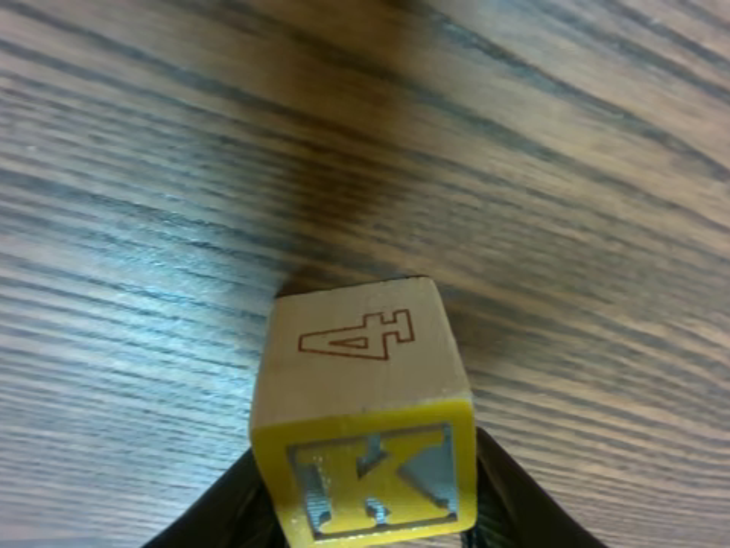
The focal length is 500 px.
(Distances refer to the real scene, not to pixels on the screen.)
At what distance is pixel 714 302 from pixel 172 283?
0.10m

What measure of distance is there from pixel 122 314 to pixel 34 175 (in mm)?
27

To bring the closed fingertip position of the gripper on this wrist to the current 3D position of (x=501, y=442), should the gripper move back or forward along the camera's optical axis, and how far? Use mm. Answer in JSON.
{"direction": "forward", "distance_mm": 18}

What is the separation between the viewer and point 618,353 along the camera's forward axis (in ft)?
0.33

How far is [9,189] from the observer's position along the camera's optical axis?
7.7 centimetres

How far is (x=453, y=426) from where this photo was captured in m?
0.07

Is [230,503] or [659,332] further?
[659,332]

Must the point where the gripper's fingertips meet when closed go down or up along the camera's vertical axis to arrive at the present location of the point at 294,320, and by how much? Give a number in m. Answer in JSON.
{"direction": "up", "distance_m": 0.027}

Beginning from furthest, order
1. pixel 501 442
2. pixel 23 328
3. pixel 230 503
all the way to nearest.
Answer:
pixel 501 442 → pixel 23 328 → pixel 230 503

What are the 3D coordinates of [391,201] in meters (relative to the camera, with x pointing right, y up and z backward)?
(0.004, 0.012, -0.081)

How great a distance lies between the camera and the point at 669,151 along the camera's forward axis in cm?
8.0

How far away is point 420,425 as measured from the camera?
0.07 metres

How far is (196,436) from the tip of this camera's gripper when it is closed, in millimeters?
39

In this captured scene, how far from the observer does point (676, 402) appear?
4.32 inches

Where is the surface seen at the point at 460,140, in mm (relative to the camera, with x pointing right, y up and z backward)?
(15, 21, -77)

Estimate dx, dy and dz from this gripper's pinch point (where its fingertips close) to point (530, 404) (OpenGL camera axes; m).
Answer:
(0.034, 0.006, -0.012)

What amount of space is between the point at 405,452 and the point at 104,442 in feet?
0.23

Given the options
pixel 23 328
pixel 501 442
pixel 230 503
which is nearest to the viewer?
pixel 230 503

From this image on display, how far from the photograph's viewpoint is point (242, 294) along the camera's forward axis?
8.9 cm

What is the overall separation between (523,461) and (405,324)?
0.06 m

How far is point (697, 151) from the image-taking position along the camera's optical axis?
0.262ft

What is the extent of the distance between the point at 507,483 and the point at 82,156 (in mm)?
79

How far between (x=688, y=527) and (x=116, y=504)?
15.1 centimetres

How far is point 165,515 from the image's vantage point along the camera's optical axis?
118 millimetres

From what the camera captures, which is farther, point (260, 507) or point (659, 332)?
point (659, 332)

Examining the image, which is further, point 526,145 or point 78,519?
point 78,519

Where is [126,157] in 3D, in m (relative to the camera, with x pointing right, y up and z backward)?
(-0.036, 0.018, -0.075)
